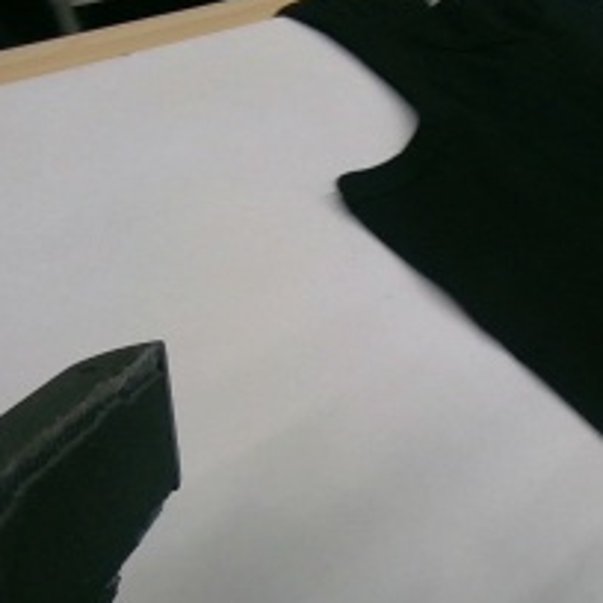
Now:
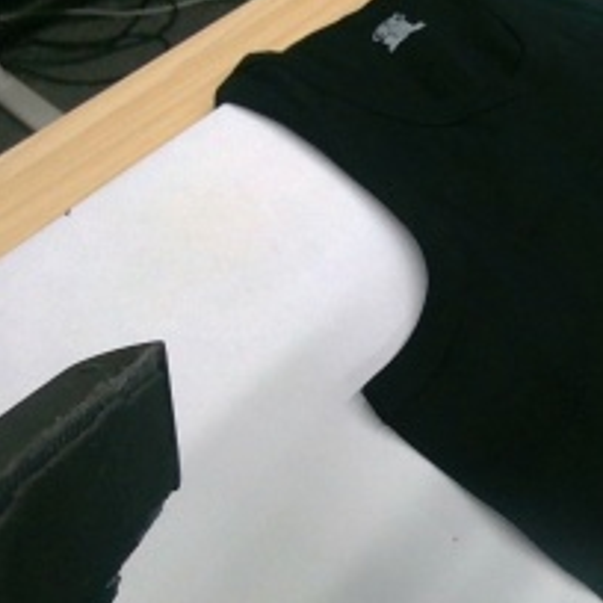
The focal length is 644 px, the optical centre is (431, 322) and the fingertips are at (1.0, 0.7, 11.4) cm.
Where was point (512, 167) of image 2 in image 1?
[512, 80]
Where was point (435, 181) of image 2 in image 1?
[444, 78]
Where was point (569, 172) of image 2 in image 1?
[560, 90]
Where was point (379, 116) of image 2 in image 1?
[409, 37]
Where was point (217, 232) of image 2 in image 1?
[247, 83]
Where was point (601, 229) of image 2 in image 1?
[580, 126]
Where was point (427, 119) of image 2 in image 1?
[448, 44]
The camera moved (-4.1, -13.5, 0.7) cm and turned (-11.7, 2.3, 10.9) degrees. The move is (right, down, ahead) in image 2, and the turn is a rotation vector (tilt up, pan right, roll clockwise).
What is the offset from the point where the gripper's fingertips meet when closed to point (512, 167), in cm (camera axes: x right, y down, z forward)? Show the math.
Match in image 1: (512, 80)
Lens distortion: small
Corrected for the turn = (512, 80) rotated by (11.7, -2.3, -10.9) degrees = (428, -93)
Disparity in y = -93 - 167 = -260 px
Pixels from centre = -93 - 322 = -415 px
Depth = (focal length * move down - pixels from centre * move ahead) / disparity = (644 * (-13.5) - (-415) * 0.7) / (-260) = (-8694 - (-290.5)) / (-260) = -8403.5 / (-260) = 32.3 cm
Right of the camera = (x - centre x) * depth / focal length = (512 - 431) * 32.3 / 644 = 4.1 cm
Down from the camera = (y - centre y) * depth / focal length = (167 - 322) * 32.3 / 644 = -7.8 cm
Offset = (right, down, depth) - fingertips = (4.1, -7.8, 32.3) - (1.0, 0.7, 11.4) = (3.1, -8.5, 20.9) cm
Between the fingers? no
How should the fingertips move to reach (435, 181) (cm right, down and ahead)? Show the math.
Match in image 1: (444, 78)
Lens distortion: small
Corrected for the turn = (444, 78) rotated by (11.7, -2.3, -10.9) degrees = (353, -82)
Disparity in y = -82 - 181 = -263 px
Pixels from centre = -82 - 322 = -404 px
Depth = (focal length * move down - pixels from centre * move ahead) / disparity = (644 * (-13.5) - (-404) * 0.7) / (-263) = (-8694 - (-282.8)) / (-263) = -8411.2 / (-263) = 32.0 cm
Right of the camera = (x - centre x) * depth / focal length = (435 - 431) * 32.0 / 644 = 0.2 cm
Down from the camera = (y - centre y) * depth / focal length = (181 - 322) * 32.0 / 644 = -7.0 cm
Offset = (right, down, depth) - fingertips = (0.2, -7.0, 32.0) - (1.0, 0.7, 11.4) = (-0.8, -7.7, 20.6) cm
Between the fingers? no
